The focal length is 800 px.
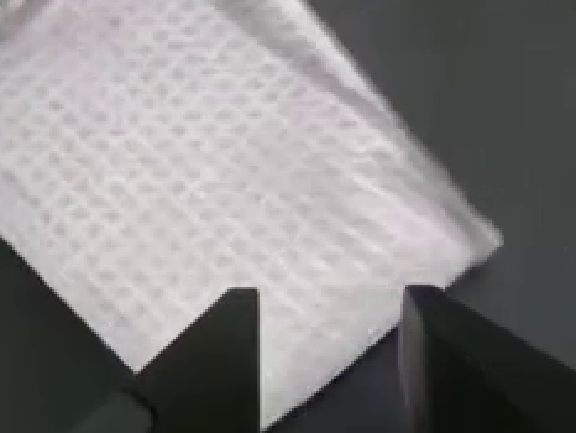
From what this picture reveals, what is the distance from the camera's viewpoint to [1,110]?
276 millimetres

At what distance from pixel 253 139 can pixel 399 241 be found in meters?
0.059

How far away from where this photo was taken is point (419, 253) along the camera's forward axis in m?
0.250

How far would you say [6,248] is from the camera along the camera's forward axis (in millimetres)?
270

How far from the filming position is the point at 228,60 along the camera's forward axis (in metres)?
0.272

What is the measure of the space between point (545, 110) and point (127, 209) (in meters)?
0.140

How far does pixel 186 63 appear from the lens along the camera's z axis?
0.898 feet

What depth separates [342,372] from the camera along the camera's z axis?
24.7 cm

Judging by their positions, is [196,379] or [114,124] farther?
[114,124]

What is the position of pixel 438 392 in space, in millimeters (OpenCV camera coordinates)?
(16, 19, 89)

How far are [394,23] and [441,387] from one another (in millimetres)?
204

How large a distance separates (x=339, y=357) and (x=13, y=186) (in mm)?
125

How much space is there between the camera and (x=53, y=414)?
25.5 cm

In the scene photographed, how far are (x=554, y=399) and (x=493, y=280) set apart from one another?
17.9 centimetres

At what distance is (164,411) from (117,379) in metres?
0.195

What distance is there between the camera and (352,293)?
0.819ft

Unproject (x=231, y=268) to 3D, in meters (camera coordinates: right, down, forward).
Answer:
(-0.019, 0.016, 0.256)

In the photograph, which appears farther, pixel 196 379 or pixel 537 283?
pixel 537 283

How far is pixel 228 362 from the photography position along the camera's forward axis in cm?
7.9

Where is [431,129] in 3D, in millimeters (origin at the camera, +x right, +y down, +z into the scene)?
(46, -28, 261)
